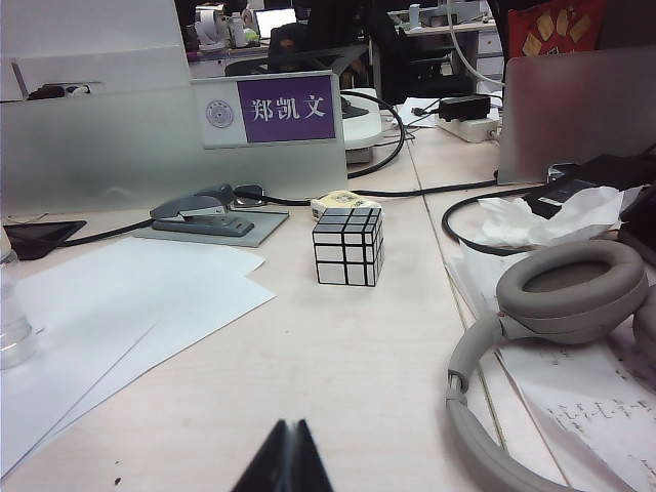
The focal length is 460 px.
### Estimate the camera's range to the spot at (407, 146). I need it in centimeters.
Roughly 85.6 centimeters.

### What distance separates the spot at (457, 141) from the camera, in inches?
Roughly 33.6 inches.

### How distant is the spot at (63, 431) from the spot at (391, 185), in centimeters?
Roughly 50.5 centimeters.

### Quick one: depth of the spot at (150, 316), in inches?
Roughly 17.0 inches.

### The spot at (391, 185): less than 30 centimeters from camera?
No.

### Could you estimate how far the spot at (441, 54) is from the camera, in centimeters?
Roughly 349.9 centimeters.

